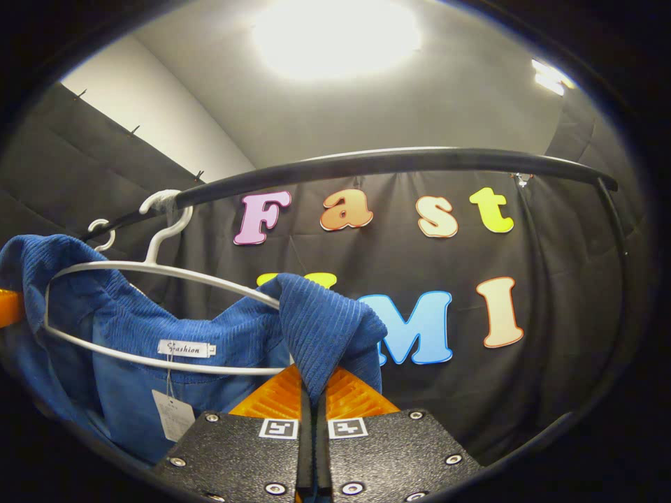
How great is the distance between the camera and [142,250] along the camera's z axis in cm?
76.9

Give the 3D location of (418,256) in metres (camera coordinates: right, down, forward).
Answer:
(0.319, 0.021, 0.819)

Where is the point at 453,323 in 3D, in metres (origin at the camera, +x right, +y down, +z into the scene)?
(0.417, 0.277, 0.662)

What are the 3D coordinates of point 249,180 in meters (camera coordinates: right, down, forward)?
(-0.060, -0.059, 0.145)

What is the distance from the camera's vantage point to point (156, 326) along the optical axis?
146 millimetres

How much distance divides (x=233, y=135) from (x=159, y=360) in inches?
109.43

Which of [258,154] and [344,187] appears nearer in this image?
[344,187]

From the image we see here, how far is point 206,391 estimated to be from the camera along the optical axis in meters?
0.135

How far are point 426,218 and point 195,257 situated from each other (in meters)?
1.101

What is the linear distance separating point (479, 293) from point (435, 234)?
1.048 ft

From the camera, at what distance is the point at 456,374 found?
1.856ft

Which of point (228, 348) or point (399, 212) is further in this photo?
point (399, 212)

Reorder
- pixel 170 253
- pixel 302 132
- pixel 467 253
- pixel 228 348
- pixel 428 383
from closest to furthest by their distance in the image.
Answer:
pixel 228 348 → pixel 428 383 → pixel 467 253 → pixel 170 253 → pixel 302 132

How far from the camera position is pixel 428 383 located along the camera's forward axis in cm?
57.6

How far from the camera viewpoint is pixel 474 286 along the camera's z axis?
706 millimetres

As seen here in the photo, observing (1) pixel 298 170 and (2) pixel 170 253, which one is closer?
(1) pixel 298 170

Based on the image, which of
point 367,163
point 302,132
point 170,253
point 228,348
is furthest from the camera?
point 302,132

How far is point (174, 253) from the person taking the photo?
3.175 feet

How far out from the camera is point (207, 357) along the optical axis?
6.02 inches

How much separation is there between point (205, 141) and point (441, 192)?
225.5 cm

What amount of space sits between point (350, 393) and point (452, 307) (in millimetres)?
738

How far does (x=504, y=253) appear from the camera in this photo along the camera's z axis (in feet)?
2.377

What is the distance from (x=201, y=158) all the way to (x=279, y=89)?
1.118 m
